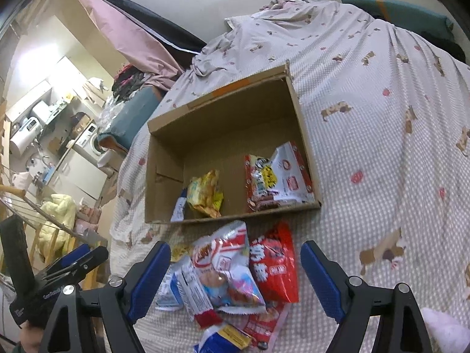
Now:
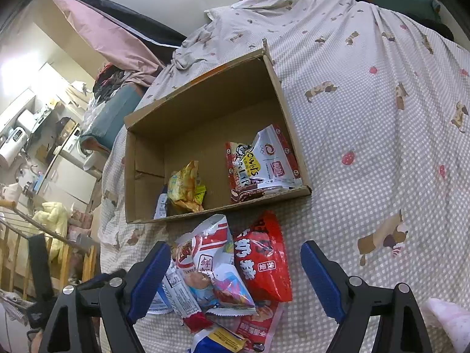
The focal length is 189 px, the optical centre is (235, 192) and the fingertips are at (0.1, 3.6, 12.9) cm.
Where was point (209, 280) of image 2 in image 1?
[225, 280]
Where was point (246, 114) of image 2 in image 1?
[265, 129]
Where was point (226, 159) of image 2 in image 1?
[245, 170]
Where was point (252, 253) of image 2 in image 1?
[265, 257]
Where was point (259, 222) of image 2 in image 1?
[274, 231]
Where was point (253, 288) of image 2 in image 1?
[264, 289]
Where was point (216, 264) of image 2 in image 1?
[233, 265]
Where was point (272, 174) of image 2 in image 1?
[287, 188]
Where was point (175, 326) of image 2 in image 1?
[184, 322]
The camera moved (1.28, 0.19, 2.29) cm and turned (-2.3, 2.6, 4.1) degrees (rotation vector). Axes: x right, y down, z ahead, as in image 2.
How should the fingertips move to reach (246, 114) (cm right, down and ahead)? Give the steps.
Match in image 1: (265, 129)
Lens distortion: small
With the camera's turn undone = (265, 129) rotated by (2.3, -2.6, -4.1) degrees = (252, 119)
Shift in x = 252 - 246 = 6 px, too small to triangulate
Estimated depth ≈ 30.9 cm
Right of the camera ≈ 1.9 cm
Down from the camera ≈ -13.7 cm
Offset = (right, down, depth) - fingertips = (1.9, -13.7, 30.9) - (0.1, 3.6, 12.9) = (1.8, -17.3, 18.0) cm
Between the fingers? no
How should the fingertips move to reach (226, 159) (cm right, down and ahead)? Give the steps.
Match in image 1: (245, 170)
Lens distortion: small
With the camera's turn undone = (245, 170) rotated by (2.3, -2.6, -4.1) degrees = (235, 162)
Shift in x = 235 - 226 = 9 px, too small to triangulate
Estimated depth ≈ 31.5 cm
Right of the camera = (x - centre x) * depth / focal length = (226 - 235) * 31.5 / 189 = -1.5 cm
Down from the camera = (y - centre y) * depth / focal length = (159 - 192) * 31.5 / 189 = -5.5 cm
Offset = (right, down, depth) - fingertips = (-1.5, -5.5, 31.5) - (0.1, 3.6, 12.9) = (-1.6, -9.1, 18.6) cm
Between the fingers? no
